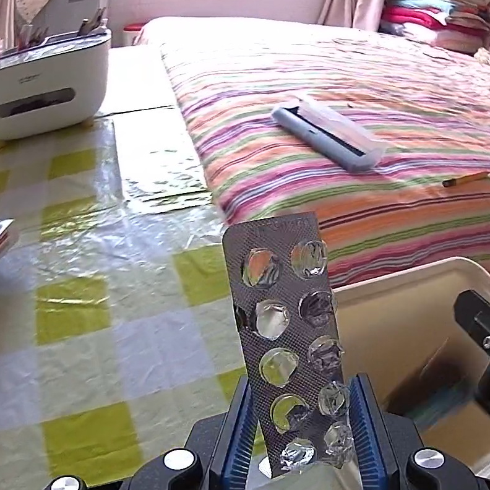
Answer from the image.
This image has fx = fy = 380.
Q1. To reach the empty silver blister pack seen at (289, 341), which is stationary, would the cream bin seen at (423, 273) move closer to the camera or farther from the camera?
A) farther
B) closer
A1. B

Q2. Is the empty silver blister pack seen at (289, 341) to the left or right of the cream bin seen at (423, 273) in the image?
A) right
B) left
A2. B

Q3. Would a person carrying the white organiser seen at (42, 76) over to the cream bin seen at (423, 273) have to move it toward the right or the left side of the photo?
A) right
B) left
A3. A

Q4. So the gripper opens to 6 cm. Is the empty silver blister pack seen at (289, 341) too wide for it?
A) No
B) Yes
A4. A

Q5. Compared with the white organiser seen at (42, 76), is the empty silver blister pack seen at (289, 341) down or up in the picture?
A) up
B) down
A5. B

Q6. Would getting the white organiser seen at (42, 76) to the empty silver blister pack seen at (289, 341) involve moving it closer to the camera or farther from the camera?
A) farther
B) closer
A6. B

